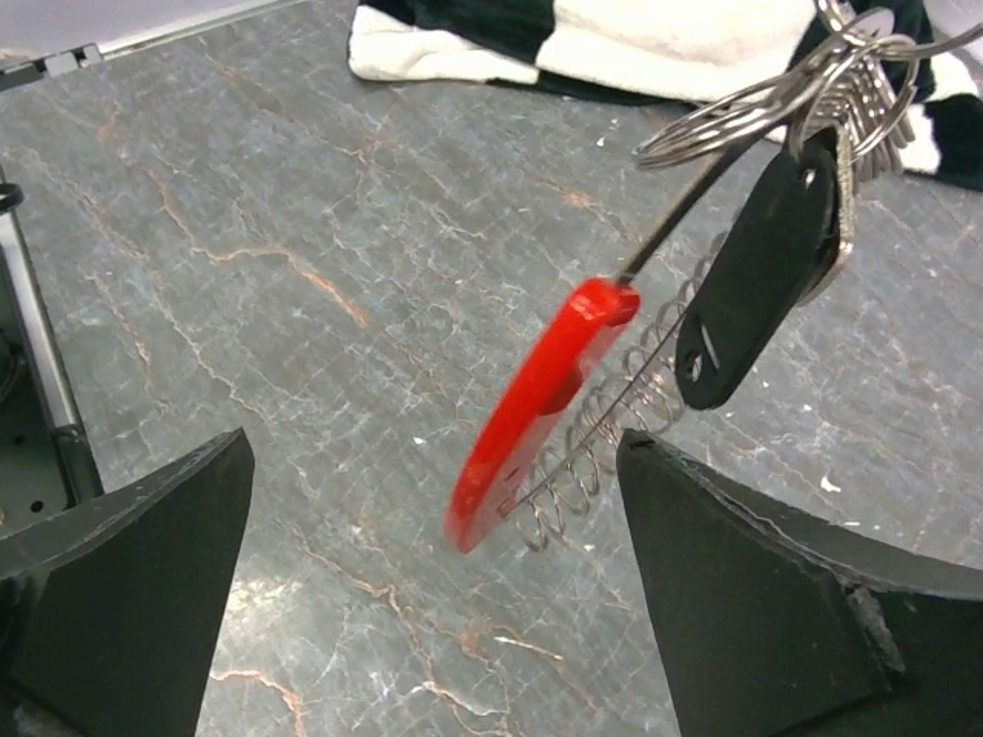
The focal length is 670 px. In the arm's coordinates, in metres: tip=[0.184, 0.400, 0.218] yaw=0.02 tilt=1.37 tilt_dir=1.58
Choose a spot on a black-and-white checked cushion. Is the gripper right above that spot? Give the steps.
Black-and-white checked cushion: pixel (632, 52)
Spot straight below the gripper: (419, 596)
Error right in the picture: about 0.138 m
Error up in the picture: about 0.344 m
Picture right, in the arm's axes = (cos(yaw), sin(yaw)) = (cos(0.02), sin(0.02)) = (1.000, 0.020)
Picture up, in the arm's axes = (-sin(yaw), cos(yaw)) = (-0.020, 1.000)
Move = error right * picture right + error up * picture up = 0.138 * (1.000, 0.020) + 0.344 * (-0.020, 1.000) = (0.131, 0.347) m
Target = tip + move = (0.184, 0.400) + (0.131, 0.347) = (0.315, 0.747) m
Distance to move = sqrt(0.131^2 + 0.347^2) = 0.371 m
Lined up (within 0.02 m)? 0.371 >= 0.02, so no
